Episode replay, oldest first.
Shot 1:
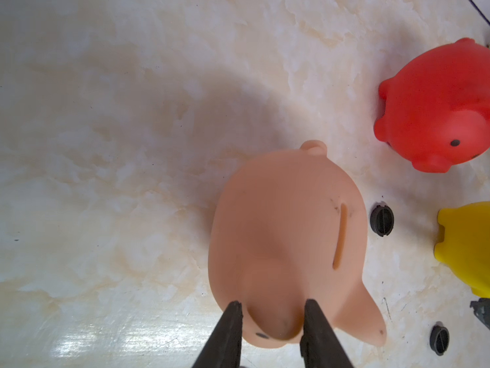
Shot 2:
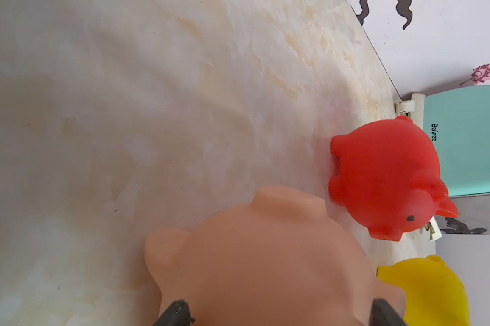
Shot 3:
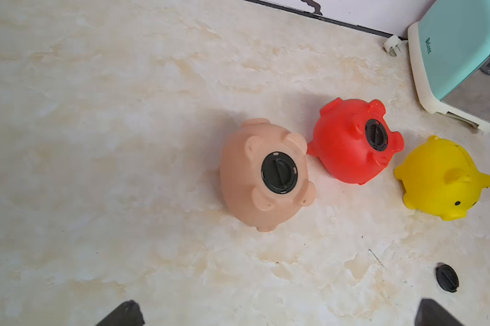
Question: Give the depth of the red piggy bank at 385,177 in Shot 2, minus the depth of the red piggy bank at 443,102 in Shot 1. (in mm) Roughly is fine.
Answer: 70 millimeters

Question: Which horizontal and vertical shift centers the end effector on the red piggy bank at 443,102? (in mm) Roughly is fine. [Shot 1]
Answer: 154 millimeters to the right and 64 millimeters up

